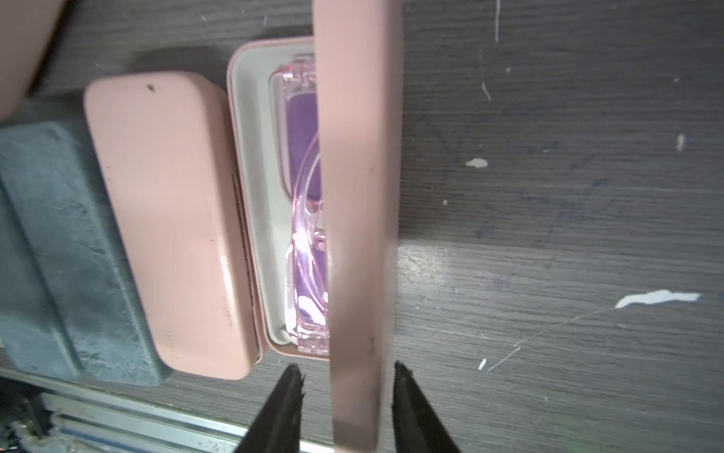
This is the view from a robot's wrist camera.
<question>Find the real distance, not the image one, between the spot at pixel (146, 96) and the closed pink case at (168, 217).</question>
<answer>Roughly 5.3 centimeters.</answer>
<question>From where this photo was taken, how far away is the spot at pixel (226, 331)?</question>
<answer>Approximately 14.8 centimeters.</answer>
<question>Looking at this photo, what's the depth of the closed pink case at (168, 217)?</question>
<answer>I'd estimate 13.1 centimeters.</answer>
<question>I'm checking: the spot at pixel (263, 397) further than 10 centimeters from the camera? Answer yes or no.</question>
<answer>Yes</answer>
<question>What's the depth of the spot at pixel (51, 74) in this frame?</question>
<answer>The spot at pixel (51, 74) sits about 15.2 centimeters away.</answer>
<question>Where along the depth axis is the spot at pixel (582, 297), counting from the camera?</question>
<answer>I'd estimate 14.3 centimeters.</answer>
